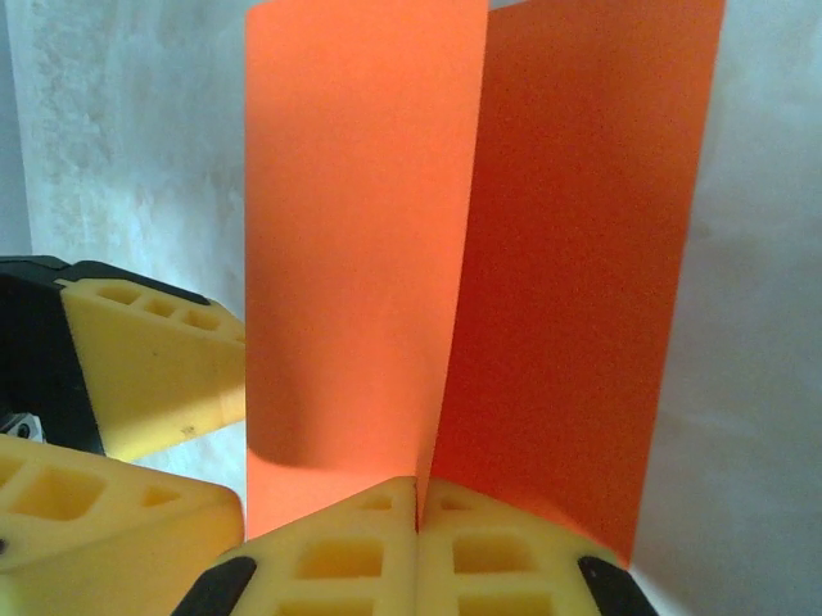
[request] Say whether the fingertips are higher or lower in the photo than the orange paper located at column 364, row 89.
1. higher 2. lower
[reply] 2
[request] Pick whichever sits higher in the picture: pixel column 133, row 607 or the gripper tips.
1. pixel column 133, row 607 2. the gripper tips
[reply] 2
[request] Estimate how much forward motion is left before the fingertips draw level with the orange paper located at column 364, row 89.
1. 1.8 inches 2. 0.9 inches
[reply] 2
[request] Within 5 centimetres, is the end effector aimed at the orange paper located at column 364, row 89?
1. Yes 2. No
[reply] 2
